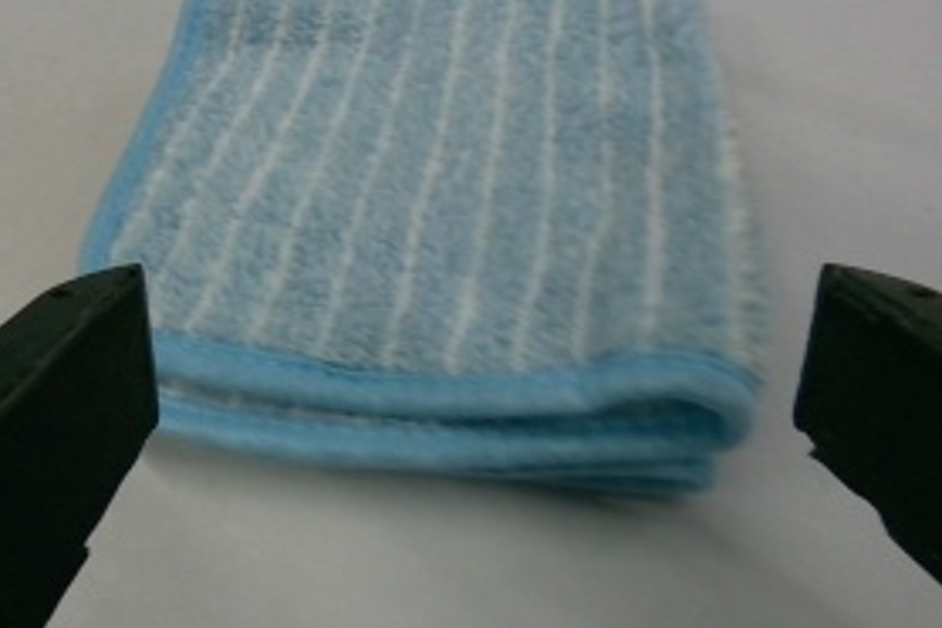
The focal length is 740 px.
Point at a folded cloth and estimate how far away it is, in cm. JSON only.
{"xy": [437, 197], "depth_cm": 17.1}
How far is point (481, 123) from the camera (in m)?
0.184
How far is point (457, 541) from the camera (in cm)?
14.2
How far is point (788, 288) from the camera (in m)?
0.164
